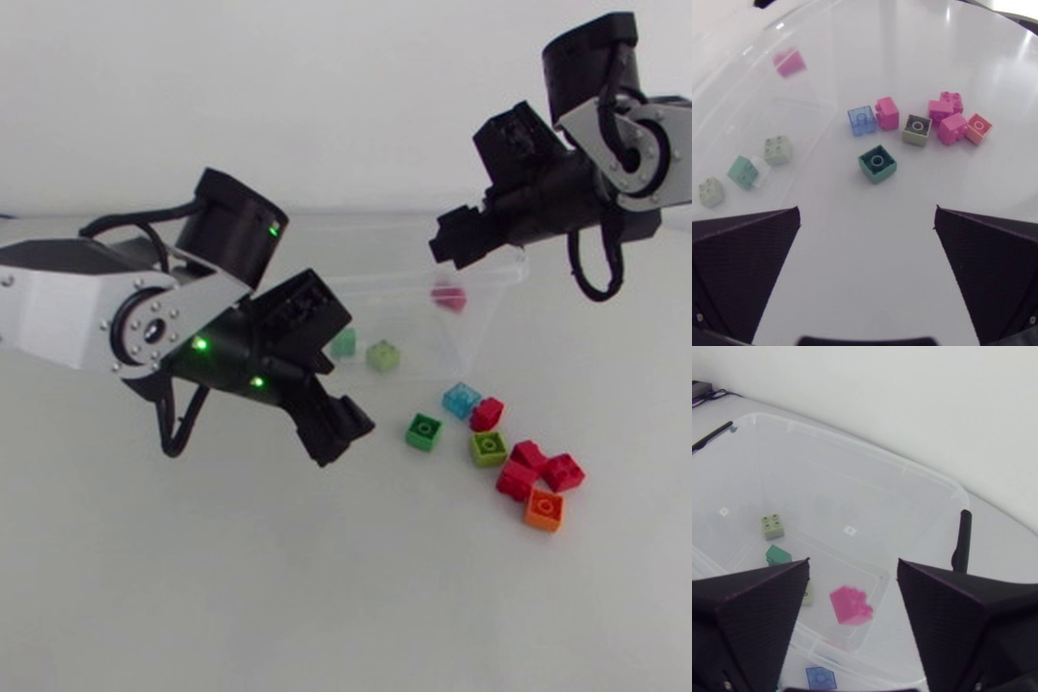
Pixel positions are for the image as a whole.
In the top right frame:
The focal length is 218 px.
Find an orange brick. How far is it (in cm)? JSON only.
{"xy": [977, 127], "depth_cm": 26.7}
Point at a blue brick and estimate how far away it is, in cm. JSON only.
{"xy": [862, 119], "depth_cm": 27.6}
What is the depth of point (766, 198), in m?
0.212
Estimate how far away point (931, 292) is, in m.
0.179
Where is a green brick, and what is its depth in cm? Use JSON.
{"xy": [878, 162], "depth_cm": 24.8}
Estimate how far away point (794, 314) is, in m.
0.173
